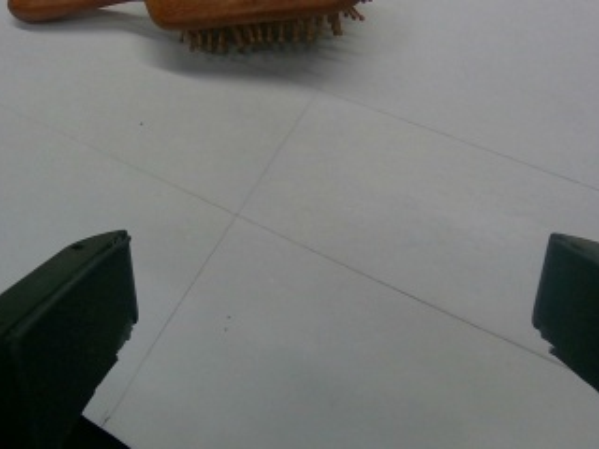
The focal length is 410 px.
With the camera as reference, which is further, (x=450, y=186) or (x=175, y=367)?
(x=450, y=186)

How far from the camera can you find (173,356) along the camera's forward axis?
178 mm

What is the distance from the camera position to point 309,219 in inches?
8.02

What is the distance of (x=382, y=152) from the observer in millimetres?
219

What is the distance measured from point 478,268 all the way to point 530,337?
36 millimetres

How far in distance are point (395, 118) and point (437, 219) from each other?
0.065m

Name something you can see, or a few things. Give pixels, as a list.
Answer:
- brush [218,17]

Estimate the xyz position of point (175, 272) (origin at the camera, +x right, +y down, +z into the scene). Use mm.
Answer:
(-60, 23, 195)

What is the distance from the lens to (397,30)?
25.9 centimetres

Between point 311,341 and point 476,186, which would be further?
point 476,186

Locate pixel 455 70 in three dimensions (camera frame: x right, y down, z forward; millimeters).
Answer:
(93, -92, 243)

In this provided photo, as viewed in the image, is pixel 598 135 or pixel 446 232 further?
pixel 598 135

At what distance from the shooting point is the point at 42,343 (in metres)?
0.061

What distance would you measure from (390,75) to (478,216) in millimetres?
100

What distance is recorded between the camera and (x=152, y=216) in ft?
0.681

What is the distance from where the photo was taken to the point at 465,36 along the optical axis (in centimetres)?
25.4

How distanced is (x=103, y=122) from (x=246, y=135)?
8.5cm

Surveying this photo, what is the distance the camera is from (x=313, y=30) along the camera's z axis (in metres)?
0.241
